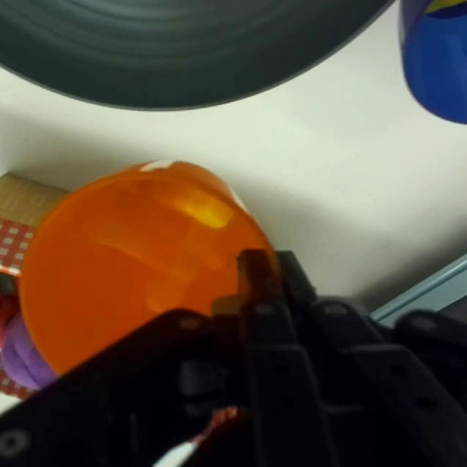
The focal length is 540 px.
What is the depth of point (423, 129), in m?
0.329
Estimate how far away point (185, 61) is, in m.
0.269
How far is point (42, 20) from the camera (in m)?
0.265
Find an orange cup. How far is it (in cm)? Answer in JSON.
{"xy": [139, 242], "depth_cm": 19.3}
